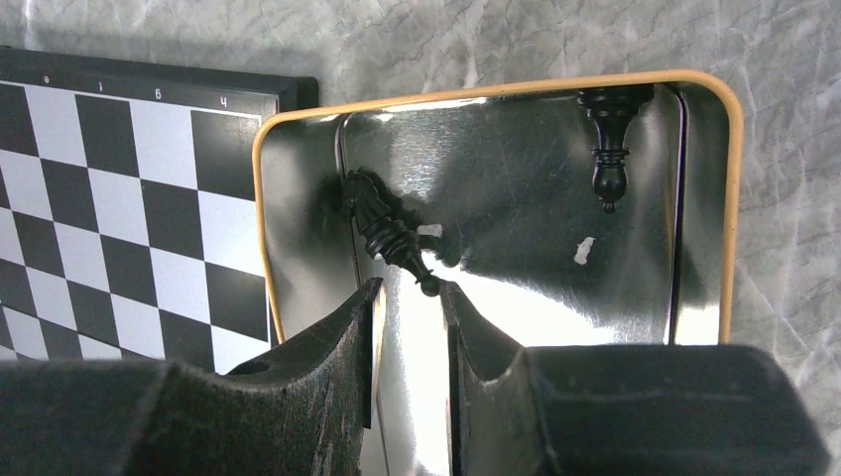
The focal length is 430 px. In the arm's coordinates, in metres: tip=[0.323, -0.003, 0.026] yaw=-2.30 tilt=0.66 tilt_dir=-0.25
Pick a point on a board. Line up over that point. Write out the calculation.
Board: at (132, 282)
Spot straight below the gripper: (421, 280)
Error right in the picture ≈ -0.145 m
Error up in the picture ≈ -0.017 m
Picture right, in the arm's axes = (cos(yaw), sin(yaw)) = (cos(-2.30), sin(-2.30)) = (-0.666, -0.746)
Picture up, in the arm's axes = (-sin(yaw), cos(yaw)) = (0.746, -0.666)
Move = error right · picture right + error up · picture up = -0.145 · (-0.666, -0.746) + (-0.017) · (0.746, -0.666) = (0.084, 0.119) m
New position = tip + move = (0.323, -0.003) + (0.084, 0.119) = (0.407, 0.116) m
Distance to move = √(0.084² + 0.119²) = 0.146 m
Lined up already (within 0.02 m)? 0.146 ≥ 0.02, so no
